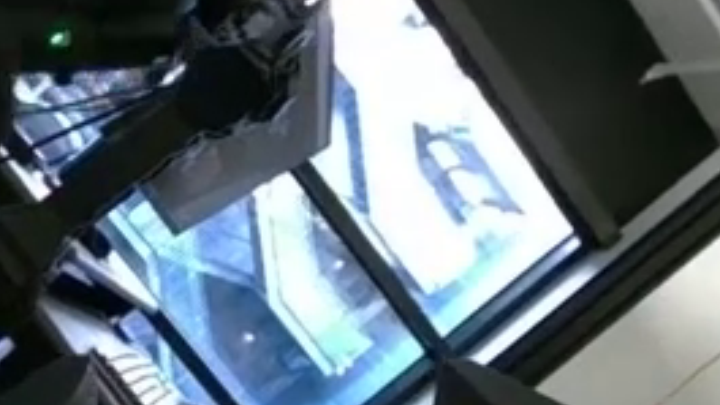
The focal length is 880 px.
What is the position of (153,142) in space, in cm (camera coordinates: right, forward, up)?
(-17.6, 73.2, 5.1)

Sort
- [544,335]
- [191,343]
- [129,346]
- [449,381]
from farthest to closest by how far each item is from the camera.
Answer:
[191,343] → [129,346] → [544,335] → [449,381]

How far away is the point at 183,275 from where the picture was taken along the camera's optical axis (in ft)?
11.420

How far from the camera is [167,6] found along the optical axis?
44.4 cm

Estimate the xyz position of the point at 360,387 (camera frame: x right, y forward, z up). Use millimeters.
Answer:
(-13, 3641, -756)

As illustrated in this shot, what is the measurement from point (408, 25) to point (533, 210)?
91.8cm

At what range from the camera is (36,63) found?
43.7cm

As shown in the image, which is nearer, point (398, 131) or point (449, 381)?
point (449, 381)

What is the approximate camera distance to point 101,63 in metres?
0.461

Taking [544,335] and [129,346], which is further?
[129,346]

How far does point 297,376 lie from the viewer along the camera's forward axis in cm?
358.2

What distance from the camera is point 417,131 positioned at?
147.10 inches

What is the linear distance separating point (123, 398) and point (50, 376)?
1.072m

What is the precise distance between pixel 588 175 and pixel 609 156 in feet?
0.393

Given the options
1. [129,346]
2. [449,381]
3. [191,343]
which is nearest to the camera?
[449,381]

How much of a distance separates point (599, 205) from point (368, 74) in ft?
3.540

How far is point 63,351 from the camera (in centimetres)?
107.2

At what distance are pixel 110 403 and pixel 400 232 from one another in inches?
105.78

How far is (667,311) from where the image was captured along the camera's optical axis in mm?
3724

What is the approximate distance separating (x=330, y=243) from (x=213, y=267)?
48.7cm

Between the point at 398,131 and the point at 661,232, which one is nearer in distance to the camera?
the point at 661,232

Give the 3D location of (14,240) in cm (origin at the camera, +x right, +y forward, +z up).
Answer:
(-28.6, 69.3, -3.1)

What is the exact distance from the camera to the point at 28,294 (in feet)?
2.319
